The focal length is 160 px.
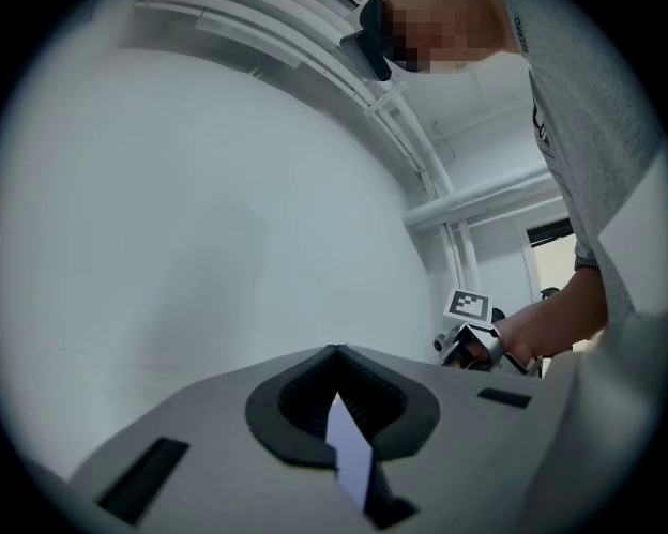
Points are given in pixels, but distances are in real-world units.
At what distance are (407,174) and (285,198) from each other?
1.803 m

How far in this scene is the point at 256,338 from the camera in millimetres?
426

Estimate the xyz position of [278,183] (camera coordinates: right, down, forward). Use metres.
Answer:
(-0.221, -0.336, 0.589)

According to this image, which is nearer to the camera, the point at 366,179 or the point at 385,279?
the point at 385,279

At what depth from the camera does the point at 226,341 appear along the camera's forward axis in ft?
1.200

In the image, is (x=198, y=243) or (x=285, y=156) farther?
(x=285, y=156)

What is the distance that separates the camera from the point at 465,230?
122.1cm

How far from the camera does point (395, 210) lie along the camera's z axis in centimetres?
136.4

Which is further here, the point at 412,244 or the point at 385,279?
the point at 412,244

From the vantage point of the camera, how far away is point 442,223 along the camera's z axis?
1.327 m

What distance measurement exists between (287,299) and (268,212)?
0.314 m

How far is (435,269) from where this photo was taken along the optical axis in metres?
1.518

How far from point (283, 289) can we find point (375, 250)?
2.105ft

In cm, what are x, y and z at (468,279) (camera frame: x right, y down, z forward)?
(119.0, 11.5, 119.4)

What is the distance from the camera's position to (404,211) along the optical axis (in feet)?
4.984

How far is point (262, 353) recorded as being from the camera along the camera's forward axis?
0.426 m

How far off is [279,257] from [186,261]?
284mm
